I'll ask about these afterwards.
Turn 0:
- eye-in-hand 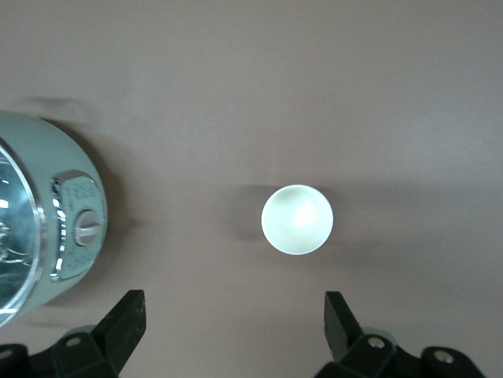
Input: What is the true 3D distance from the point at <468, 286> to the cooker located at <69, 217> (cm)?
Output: 50.6 centimeters
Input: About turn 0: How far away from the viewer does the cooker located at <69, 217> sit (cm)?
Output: 31.2 centimeters
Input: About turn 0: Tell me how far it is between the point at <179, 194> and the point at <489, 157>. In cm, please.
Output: 41.3 centimeters
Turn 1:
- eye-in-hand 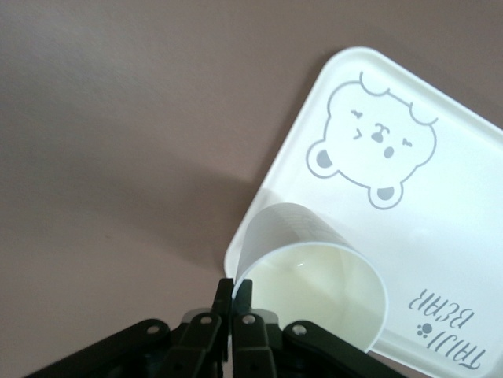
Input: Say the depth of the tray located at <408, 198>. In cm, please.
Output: 26.3 centimeters
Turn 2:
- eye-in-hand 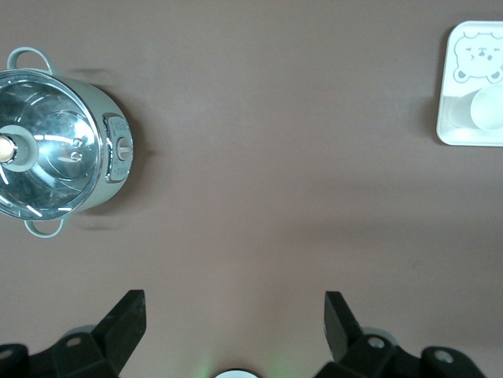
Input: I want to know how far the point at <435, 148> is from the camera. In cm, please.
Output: 59.5 centimeters
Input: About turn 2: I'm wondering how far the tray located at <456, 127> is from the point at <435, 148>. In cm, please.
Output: 5.2 centimeters
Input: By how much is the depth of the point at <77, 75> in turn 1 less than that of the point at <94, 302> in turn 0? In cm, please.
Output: 20.7 centimeters
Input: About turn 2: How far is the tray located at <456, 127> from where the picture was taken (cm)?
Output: 57.5 centimeters
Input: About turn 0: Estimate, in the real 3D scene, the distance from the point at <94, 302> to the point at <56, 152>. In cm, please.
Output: 22.7 centimeters
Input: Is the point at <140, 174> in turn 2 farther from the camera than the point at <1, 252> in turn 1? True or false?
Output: true
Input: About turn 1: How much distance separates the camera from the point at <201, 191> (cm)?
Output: 25.0 centimeters
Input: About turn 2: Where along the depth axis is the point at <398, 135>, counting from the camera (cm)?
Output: 59.4 centimeters
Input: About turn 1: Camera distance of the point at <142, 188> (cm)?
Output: 24.6 centimeters
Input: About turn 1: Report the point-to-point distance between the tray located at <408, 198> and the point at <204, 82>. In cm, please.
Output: 19.7 centimeters
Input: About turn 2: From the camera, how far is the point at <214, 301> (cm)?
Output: 66.6 centimeters
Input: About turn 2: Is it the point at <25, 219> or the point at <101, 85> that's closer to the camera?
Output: the point at <25, 219>
